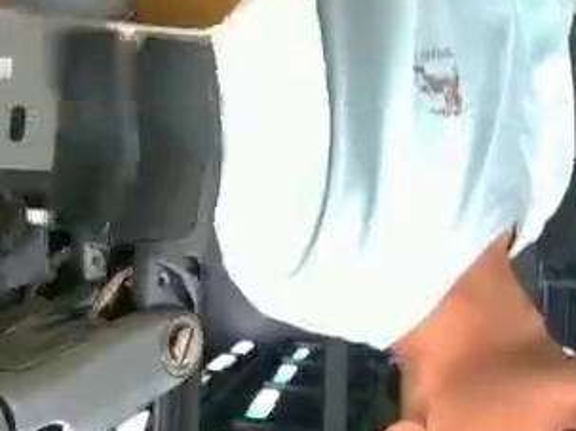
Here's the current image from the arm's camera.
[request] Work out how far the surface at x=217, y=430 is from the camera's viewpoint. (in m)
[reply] 3.475 m
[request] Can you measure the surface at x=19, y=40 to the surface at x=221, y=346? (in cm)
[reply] 261.0 cm
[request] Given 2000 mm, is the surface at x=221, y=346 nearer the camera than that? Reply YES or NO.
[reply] NO
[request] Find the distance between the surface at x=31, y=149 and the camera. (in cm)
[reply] 98.4 cm
